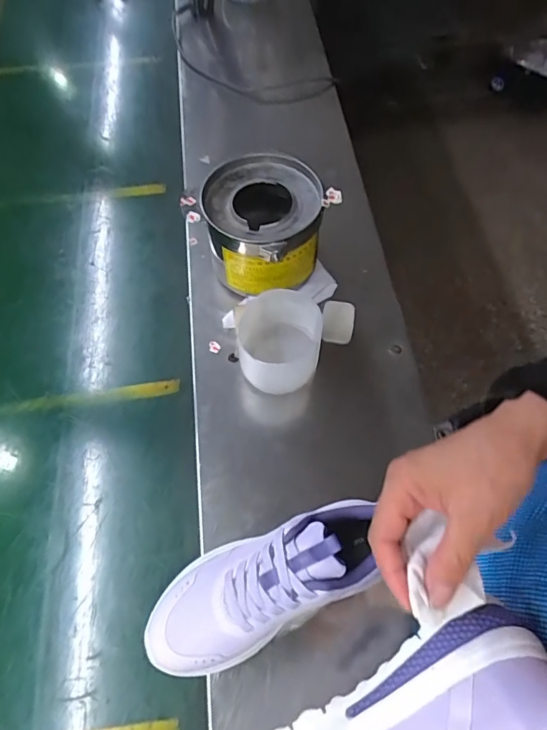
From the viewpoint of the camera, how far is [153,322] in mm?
634

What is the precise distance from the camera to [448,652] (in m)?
0.293

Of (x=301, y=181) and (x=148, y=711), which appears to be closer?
(x=148, y=711)

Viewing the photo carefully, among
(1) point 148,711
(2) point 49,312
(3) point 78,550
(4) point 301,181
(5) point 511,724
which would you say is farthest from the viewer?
(2) point 49,312

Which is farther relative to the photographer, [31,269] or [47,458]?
[31,269]

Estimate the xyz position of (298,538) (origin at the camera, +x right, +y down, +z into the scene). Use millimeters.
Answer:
(21, 140, 387)

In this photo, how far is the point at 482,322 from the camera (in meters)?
1.663

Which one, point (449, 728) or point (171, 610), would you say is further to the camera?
point (171, 610)

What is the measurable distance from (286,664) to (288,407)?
0.278 meters

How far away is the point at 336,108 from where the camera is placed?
82.5 centimetres

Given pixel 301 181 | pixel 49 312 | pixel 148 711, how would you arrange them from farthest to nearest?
pixel 49 312, pixel 301 181, pixel 148 711

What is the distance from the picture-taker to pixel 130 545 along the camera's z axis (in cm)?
50.8

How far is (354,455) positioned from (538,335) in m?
1.158

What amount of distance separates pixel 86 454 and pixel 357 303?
372 mm

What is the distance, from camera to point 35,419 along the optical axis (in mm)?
576

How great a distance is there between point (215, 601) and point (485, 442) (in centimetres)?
26.4

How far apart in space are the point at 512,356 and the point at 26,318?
140.6 centimetres

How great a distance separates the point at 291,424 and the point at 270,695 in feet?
0.930

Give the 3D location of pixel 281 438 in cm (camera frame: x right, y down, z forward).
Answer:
(0.9, 8.3, 54.0)

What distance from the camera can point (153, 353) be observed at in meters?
0.615

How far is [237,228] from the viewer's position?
1.794 ft

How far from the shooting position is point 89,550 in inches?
19.91

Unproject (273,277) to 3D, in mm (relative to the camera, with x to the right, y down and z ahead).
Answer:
(0, -104, 573)
